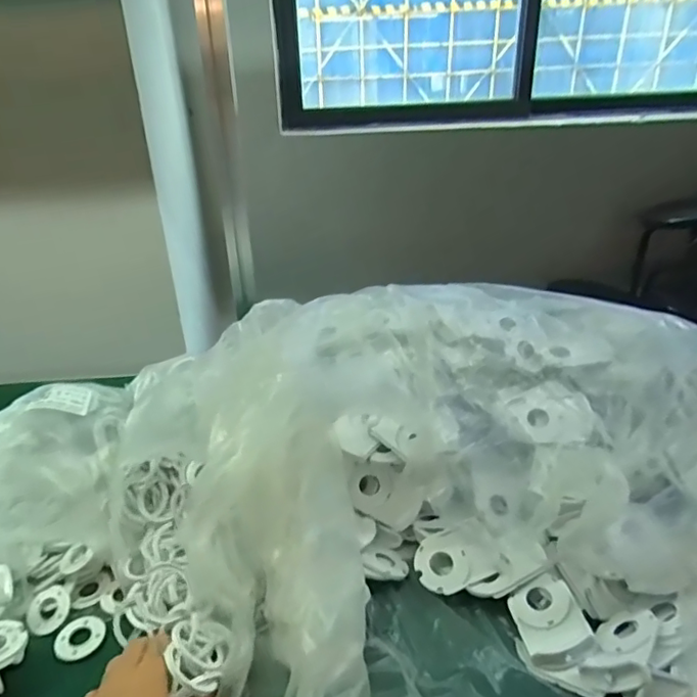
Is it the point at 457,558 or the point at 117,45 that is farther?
the point at 117,45

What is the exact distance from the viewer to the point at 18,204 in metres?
1.098

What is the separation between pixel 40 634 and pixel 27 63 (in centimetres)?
100.0

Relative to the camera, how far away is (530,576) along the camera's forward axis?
0.548 metres

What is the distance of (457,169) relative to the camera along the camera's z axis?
1.988 metres

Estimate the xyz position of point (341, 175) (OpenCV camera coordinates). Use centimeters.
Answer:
(-2.4, -62.9, 208.8)

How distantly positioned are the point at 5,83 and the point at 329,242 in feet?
4.219

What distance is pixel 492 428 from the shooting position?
0.654 meters

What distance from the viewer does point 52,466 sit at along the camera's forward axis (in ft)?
2.011

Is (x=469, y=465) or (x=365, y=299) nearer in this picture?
(x=469, y=465)

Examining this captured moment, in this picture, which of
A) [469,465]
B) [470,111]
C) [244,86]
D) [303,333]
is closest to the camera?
[469,465]

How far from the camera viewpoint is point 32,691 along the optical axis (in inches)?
19.62

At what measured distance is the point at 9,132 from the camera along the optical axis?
3.490 feet

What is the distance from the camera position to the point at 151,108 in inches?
58.19

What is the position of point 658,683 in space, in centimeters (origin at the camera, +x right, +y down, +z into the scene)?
(24.8, 26.8, 44.9)

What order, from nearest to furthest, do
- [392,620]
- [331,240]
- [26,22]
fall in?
[392,620]
[26,22]
[331,240]

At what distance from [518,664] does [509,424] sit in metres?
0.243

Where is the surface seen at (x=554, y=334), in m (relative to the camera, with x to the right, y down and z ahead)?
(0.245, -0.016, 0.679)

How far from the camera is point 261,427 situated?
54.0cm

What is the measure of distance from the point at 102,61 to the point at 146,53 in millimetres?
327

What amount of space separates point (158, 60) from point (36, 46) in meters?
0.418

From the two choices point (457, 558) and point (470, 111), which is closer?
point (457, 558)

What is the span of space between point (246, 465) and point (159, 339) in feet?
2.818
